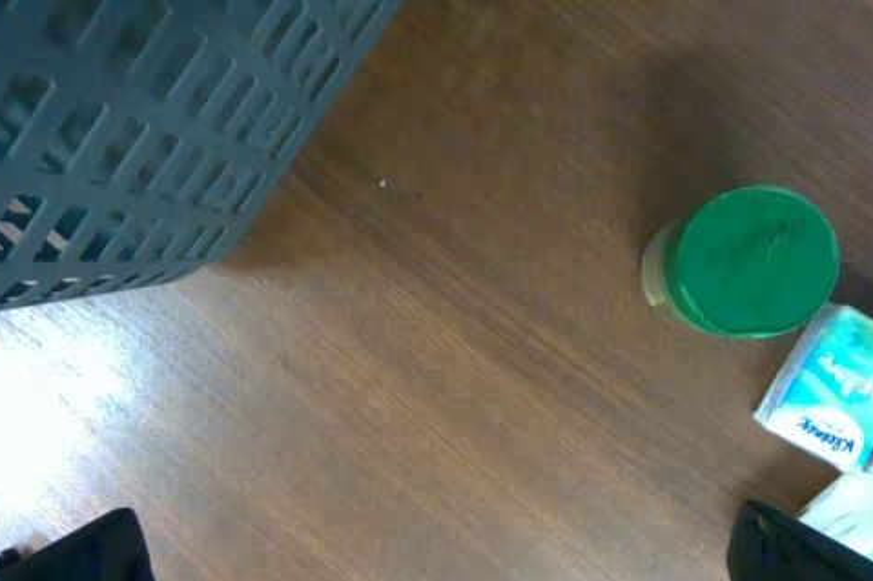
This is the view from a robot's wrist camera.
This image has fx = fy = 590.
[request] Measuring x from the photo's centre, increasing to the left, is the mint pouch seen at (855, 365)'s horizontal error positive or negative?
[reply] negative
[request] For the slowest grab of the mint pouch seen at (855, 365), should the gripper parked at the left or right edge of the picture be used?
[reply] left
